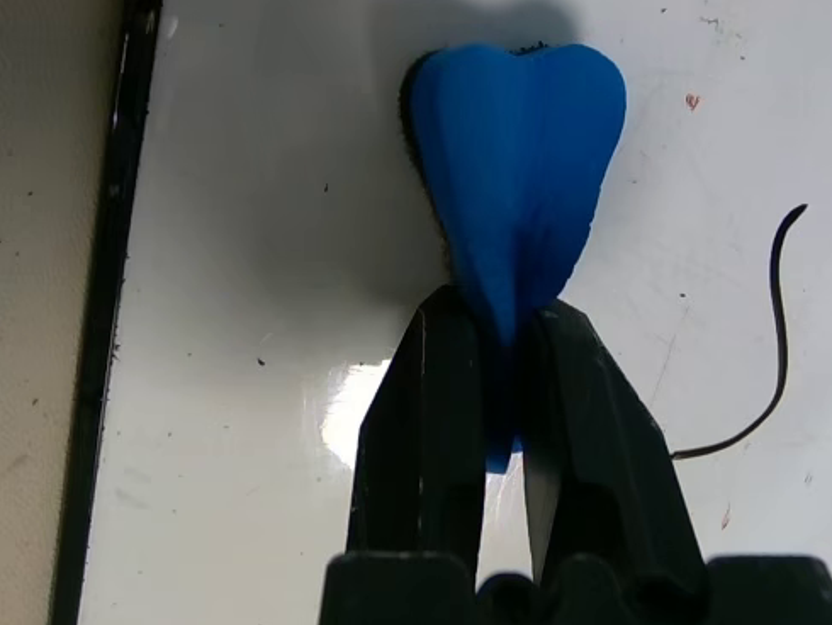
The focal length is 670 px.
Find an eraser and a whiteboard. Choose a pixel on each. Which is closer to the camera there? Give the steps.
Eraser: at (515, 160), depth ≈ 10.7 cm
Whiteboard: at (722, 9), depth ≈ 12.9 cm
Comparison: 10.7 < 12.9
Closer: eraser
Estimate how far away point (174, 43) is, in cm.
9.9
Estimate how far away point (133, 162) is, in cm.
10.3
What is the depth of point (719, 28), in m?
0.130
